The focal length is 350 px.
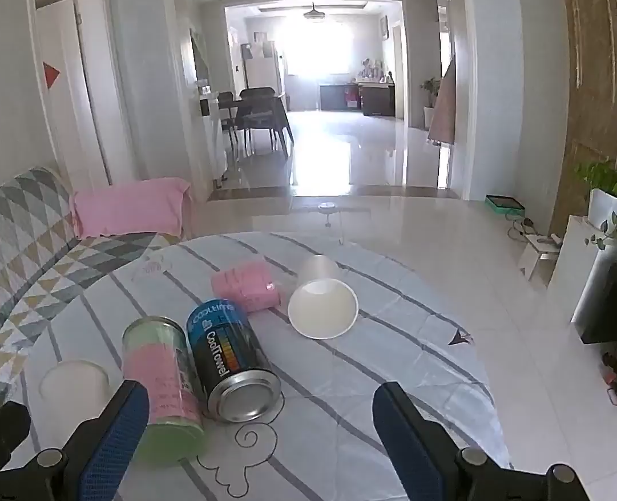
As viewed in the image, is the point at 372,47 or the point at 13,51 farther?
the point at 372,47

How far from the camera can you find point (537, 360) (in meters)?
1.204

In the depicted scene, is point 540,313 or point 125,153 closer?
point 540,313

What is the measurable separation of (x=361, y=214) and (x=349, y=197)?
0.335 metres

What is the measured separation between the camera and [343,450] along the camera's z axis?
250mm

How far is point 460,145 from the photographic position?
8.809 ft

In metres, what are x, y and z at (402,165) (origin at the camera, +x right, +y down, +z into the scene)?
(0.996, -0.903, 3.564)

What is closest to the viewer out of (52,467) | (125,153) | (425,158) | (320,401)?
(52,467)

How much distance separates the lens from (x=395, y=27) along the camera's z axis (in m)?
4.430

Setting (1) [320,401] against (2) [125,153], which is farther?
(2) [125,153]

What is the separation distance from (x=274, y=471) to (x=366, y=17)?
5951 mm

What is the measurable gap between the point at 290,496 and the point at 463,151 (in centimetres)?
293.9

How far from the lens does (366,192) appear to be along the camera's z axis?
9.564 ft

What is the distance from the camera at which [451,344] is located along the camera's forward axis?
1.154 ft

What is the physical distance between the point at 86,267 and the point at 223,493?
129.4 cm

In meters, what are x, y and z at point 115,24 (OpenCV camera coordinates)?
(-1.384, -1.840, 2.019)

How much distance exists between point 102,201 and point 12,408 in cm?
159.5

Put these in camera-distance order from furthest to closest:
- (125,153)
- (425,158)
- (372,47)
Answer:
1. (372,47)
2. (425,158)
3. (125,153)

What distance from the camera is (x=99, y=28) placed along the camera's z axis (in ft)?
6.417

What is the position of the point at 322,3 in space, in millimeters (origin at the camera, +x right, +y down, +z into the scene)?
(362, -3861, 4502)

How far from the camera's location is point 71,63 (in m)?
2.015

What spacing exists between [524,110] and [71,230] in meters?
3.178

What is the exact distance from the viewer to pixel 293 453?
24.9 centimetres
